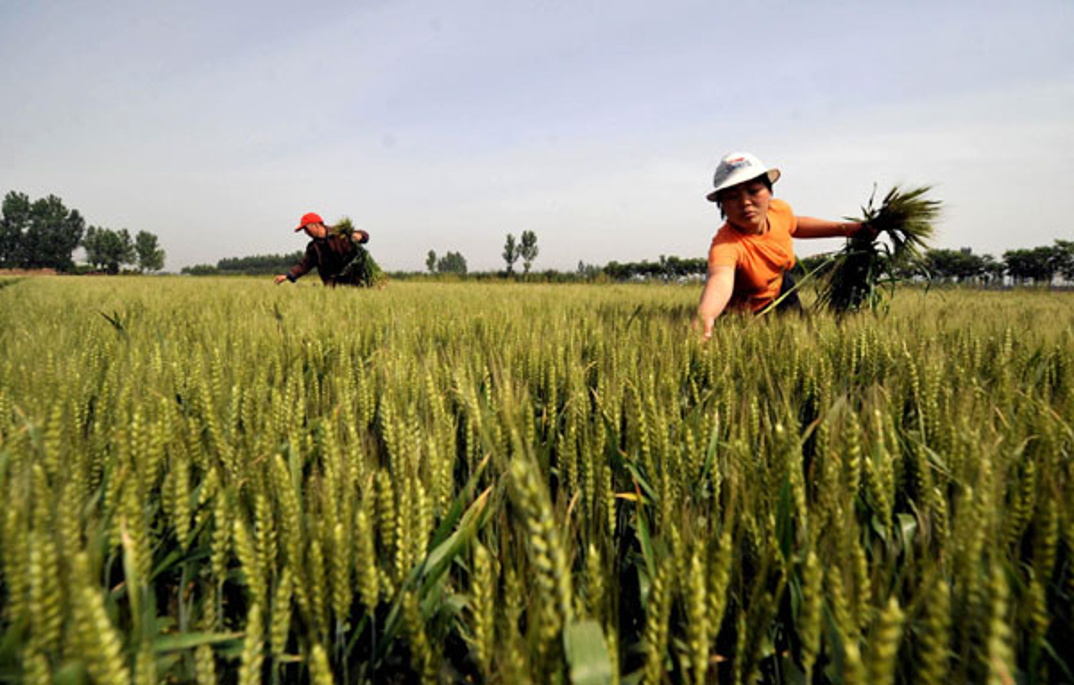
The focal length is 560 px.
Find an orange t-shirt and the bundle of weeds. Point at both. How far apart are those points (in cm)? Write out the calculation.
Orange t-shirt: at (756, 258), depth ≈ 224.1 cm
Bundle of weeds: at (877, 256), depth ≈ 220.7 cm
Gap across the image ≈ 46.7 cm
Depth gap = 224.1 − 220.7 = 3.4 cm
Total distance = √(gap across the image² + depth gap²) = √(46.7² + 3.4²) = 46.8 cm
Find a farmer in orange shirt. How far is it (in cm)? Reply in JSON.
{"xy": [754, 240], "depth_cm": 225.9}
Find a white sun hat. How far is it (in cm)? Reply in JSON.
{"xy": [740, 172], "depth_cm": 202.6}
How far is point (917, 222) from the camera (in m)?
2.109
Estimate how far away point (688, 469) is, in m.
0.907
